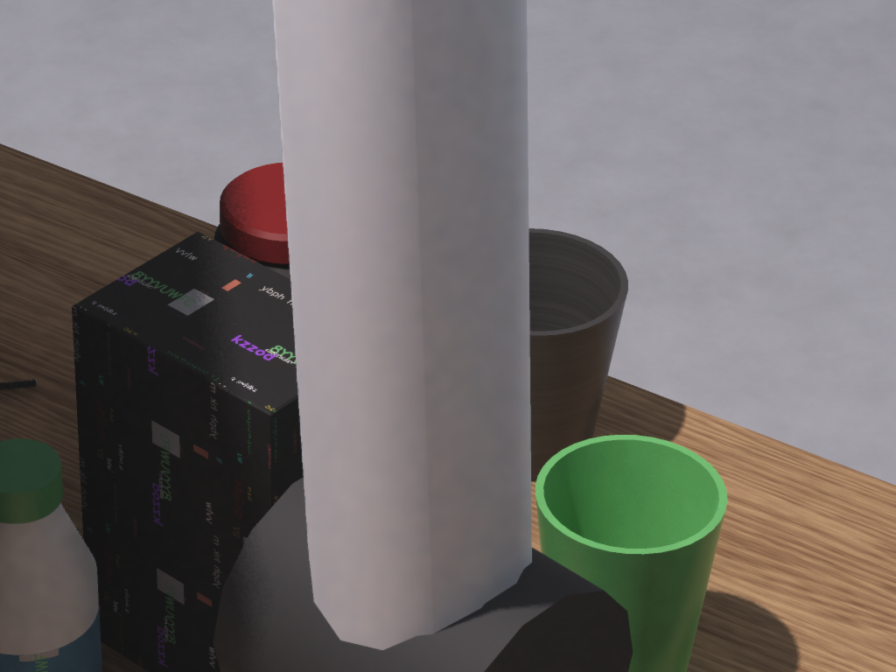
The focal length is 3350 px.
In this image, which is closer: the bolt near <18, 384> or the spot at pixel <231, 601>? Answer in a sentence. The spot at pixel <231, 601> is closer to the camera.
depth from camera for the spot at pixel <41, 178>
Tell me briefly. Around 1.55 meters.
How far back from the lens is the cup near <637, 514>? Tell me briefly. Around 1.26 meters.
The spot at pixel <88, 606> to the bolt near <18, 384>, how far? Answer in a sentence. I get 0.28 meters.
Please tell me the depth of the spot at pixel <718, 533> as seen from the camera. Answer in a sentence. It's 1.21 meters away.
